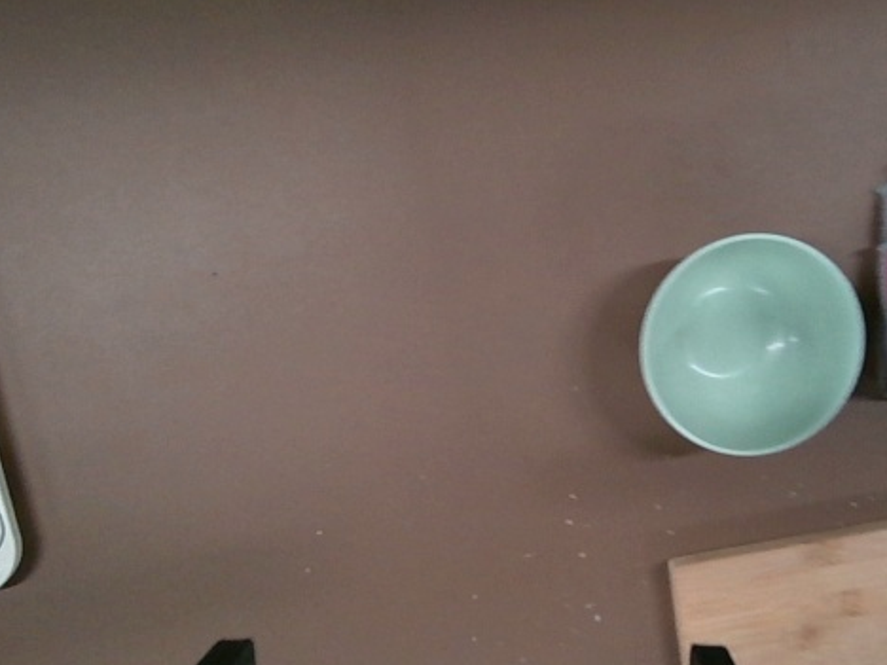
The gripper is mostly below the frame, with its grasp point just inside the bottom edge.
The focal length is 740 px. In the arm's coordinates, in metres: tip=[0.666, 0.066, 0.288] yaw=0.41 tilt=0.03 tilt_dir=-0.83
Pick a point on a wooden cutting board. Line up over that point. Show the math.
Wooden cutting board: at (878, 639)
Spot straight below the gripper: (500, 424)
Error right in the image ≈ 0.238 m
Error up in the image ≈ -0.142 m
Image right, in the arm's axes = (cos(yaw), sin(yaw)) = (cos(0.41), sin(0.41)) = (0.917, 0.399)
Image up, in the arm's axes = (-sin(yaw), cos(yaw)) = (-0.399, 0.917)
Move = error right * image right + error up * image up = 0.238 * (0.917, 0.399) + (-0.142) * (-0.399, 0.917) = (0.275, -0.035) m
New position = tip + move = (0.666, 0.066) + (0.275, -0.035) = (0.941, 0.031) m
Distance to move = sqrt(0.275^2 + (-0.035)^2) = 0.277 m
Lined up before the move (within 0.02 m)? 0.277 >= 0.02, so no
